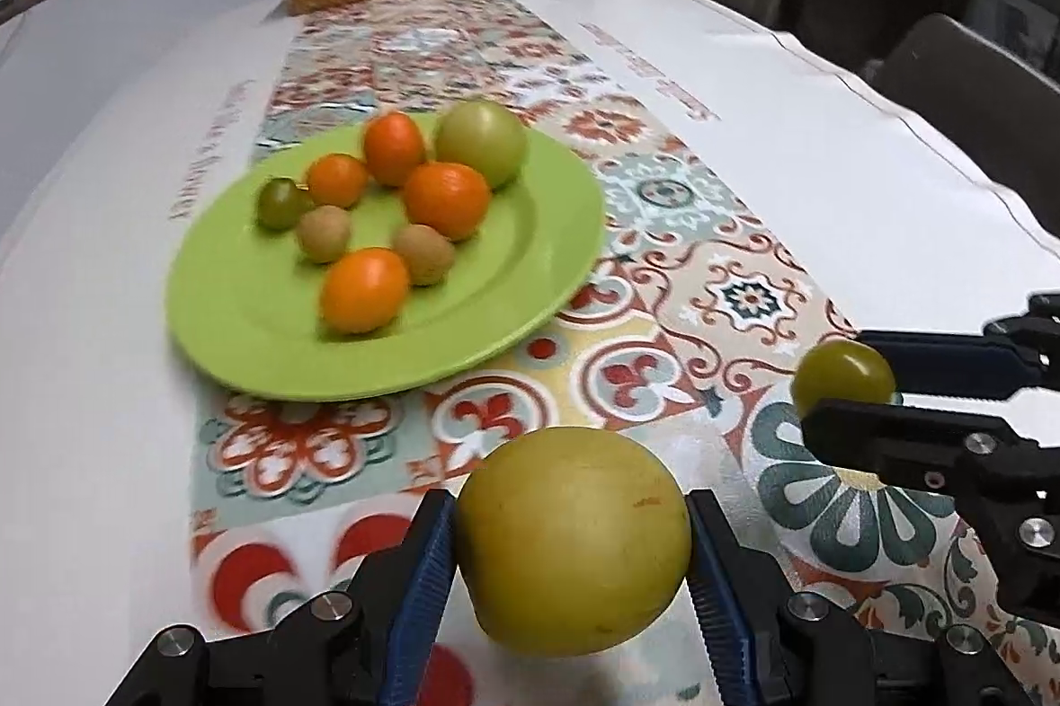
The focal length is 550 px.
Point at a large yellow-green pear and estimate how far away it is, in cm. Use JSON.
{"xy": [573, 553], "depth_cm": 9.4}
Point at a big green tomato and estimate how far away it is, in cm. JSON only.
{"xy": [483, 145], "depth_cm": 25.4}
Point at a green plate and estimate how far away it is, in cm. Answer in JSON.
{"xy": [485, 327], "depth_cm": 20.3}
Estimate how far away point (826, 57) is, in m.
1.79
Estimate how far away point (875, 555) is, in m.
0.16
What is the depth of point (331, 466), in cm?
18.2
